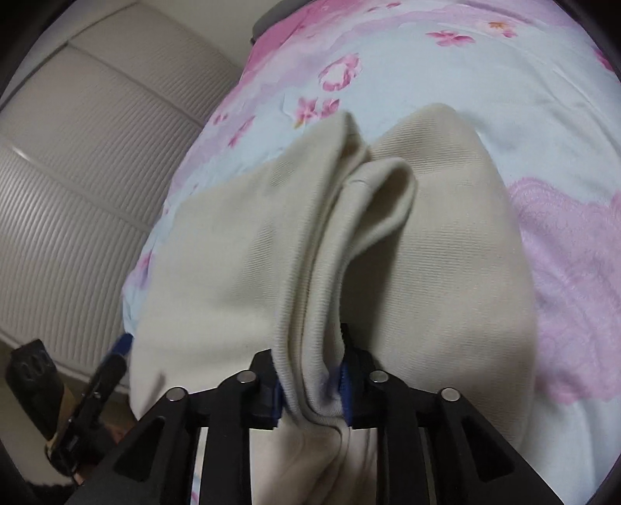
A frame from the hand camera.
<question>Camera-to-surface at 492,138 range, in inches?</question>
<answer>Approx. 4.1 in.</answer>
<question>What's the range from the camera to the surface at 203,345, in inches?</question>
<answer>Approx. 5.7 in.</answer>
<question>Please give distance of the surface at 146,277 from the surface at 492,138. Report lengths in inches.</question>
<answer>Approx. 28.2 in.</answer>
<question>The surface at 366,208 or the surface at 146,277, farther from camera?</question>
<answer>The surface at 146,277.</answer>
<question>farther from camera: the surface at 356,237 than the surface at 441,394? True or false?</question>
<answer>True.</answer>
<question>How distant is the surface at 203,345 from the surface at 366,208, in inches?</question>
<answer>Approx. 5.3 in.</answer>
